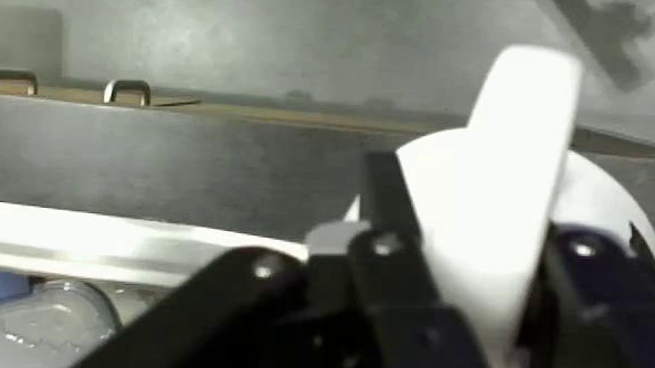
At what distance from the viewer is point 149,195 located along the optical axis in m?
0.424

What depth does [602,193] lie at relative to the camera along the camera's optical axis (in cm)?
15.8

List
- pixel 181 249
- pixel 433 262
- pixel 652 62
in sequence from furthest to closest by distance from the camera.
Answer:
1. pixel 652 62
2. pixel 181 249
3. pixel 433 262

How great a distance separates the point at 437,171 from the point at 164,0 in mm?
1196

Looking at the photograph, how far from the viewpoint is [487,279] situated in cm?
13.6

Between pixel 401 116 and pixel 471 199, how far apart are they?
3.738 ft

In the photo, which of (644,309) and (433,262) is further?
(433,262)

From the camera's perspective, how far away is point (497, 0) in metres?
1.239

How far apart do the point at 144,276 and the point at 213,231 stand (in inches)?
1.75

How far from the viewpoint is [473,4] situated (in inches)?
48.93

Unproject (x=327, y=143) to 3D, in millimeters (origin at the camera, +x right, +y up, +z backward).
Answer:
(0, 21, -413)

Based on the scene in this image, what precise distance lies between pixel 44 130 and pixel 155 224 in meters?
0.078

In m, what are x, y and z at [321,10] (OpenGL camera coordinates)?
(-0.009, 0.274, -1.262)

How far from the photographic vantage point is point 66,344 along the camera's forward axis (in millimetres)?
572

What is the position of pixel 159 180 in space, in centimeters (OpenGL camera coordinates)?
(-8.8, 0.2, -42.3)

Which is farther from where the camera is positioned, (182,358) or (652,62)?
(652,62)

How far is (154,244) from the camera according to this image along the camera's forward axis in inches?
16.60

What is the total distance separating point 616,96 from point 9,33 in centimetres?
97.3

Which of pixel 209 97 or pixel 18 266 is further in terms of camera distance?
pixel 209 97

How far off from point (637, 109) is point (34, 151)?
1038 millimetres

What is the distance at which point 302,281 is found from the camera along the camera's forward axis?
12.1cm

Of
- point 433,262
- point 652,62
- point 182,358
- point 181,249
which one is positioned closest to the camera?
point 182,358

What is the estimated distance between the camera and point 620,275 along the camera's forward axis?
0.123m
